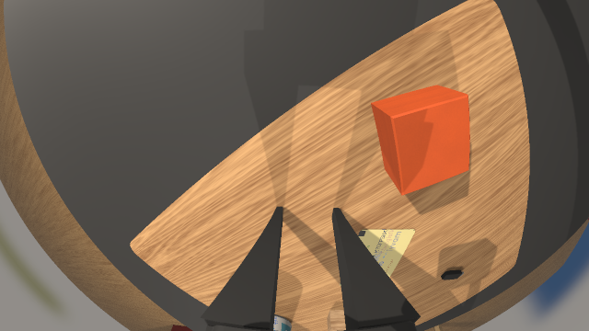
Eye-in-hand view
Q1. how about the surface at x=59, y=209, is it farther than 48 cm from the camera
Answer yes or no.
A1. yes

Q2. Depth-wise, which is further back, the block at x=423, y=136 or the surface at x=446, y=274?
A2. surface at x=446, y=274

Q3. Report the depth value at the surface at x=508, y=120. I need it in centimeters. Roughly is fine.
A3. 12

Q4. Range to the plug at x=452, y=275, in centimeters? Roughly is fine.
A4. 20

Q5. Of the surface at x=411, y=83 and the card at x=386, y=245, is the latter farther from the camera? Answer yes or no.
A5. yes

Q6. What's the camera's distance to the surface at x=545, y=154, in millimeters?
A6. 131

